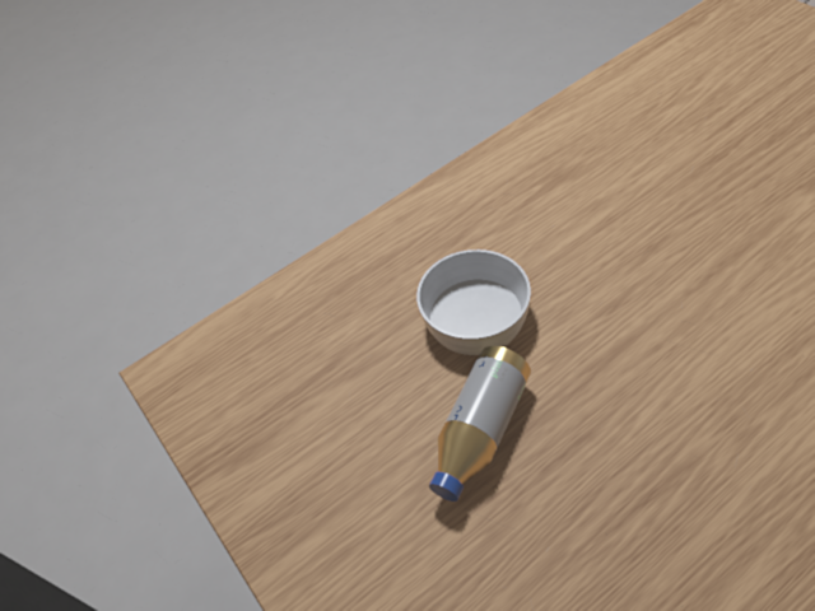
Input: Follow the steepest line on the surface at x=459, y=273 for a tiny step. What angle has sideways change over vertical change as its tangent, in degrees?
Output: 14
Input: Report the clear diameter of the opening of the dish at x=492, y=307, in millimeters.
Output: 119
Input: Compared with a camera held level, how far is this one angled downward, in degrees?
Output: 51
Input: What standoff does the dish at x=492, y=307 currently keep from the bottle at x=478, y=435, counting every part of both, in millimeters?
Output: 12
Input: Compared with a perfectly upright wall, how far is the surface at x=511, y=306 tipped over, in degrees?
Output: 89
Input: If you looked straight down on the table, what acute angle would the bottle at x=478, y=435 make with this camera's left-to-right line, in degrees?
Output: 63
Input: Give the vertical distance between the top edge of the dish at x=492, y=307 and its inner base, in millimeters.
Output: 41
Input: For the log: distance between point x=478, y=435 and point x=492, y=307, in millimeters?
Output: 196
